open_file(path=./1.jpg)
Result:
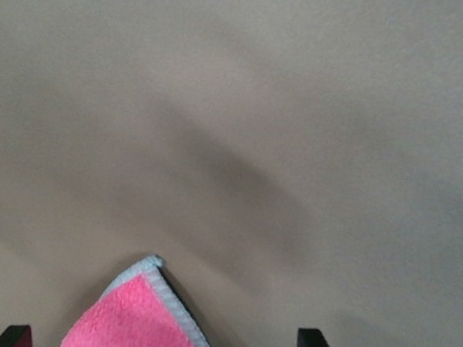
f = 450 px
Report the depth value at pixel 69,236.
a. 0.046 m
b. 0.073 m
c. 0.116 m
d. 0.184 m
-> d. 0.184 m
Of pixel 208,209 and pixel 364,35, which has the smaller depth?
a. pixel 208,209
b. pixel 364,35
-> b. pixel 364,35
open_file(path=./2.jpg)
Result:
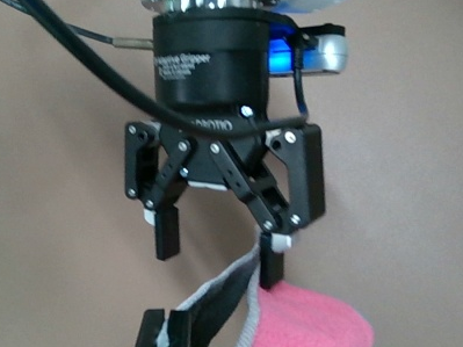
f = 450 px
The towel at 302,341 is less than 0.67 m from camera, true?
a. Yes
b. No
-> a. Yes
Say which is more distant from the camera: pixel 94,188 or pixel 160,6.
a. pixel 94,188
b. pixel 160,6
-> a. pixel 94,188
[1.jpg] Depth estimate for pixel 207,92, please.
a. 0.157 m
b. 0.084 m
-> a. 0.157 m
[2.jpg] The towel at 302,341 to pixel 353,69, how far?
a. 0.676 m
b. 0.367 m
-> b. 0.367 m
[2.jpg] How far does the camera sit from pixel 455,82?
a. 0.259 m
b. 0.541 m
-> b. 0.541 m
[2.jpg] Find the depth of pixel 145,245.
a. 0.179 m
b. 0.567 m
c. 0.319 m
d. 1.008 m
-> b. 0.567 m
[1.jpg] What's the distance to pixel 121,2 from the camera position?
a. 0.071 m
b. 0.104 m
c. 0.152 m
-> c. 0.152 m
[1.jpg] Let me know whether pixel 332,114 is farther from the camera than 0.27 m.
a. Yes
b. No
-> b. No
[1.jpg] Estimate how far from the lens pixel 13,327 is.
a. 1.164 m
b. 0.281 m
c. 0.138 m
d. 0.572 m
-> c. 0.138 m
